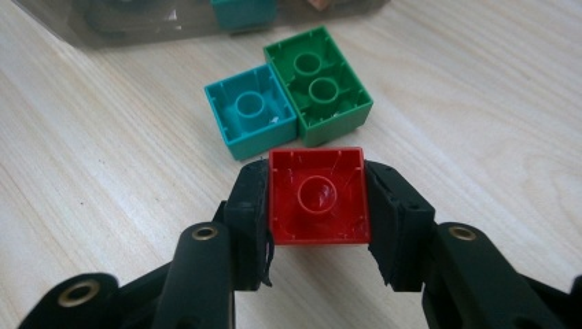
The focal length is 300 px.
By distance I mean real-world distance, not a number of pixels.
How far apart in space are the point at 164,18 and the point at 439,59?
0.491 ft

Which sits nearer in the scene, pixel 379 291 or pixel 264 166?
pixel 264 166

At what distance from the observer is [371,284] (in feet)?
0.41

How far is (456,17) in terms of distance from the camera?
0.571ft

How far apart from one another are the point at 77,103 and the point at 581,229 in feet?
0.82

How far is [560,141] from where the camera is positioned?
5.69 inches

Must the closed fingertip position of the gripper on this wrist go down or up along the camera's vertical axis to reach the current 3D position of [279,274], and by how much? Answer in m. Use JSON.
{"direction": "down", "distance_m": 0.040}

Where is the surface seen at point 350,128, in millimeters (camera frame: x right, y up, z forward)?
(29, 17, 142)

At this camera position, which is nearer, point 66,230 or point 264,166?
point 264,166

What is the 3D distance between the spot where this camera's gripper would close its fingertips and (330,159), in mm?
20

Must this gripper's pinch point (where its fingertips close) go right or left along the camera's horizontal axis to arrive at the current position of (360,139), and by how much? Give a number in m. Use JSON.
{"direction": "right", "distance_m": 0.026}

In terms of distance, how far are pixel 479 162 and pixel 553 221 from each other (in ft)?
0.13

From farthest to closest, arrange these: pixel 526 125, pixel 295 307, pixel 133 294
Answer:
pixel 526 125, pixel 295 307, pixel 133 294

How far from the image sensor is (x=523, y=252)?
12.7 centimetres

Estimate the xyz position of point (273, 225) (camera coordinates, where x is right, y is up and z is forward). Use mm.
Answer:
(-5, -18, 88)

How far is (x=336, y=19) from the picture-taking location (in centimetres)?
17.4

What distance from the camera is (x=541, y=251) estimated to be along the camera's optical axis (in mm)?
127

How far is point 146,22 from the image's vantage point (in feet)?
0.51

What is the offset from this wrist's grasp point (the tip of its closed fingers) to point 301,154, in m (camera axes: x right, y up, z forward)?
(-0.005, 0.010, -0.020)

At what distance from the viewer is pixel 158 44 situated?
171 mm

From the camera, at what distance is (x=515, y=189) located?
5.38 inches

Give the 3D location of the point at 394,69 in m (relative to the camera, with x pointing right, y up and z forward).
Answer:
(0.057, 0.052, 0.162)

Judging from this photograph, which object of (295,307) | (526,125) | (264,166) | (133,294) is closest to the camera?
(133,294)

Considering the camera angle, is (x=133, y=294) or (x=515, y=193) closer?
(x=133, y=294)

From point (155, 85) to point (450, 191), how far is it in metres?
0.16

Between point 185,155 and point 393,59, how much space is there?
0.399ft

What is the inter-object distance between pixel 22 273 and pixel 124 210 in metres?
0.05
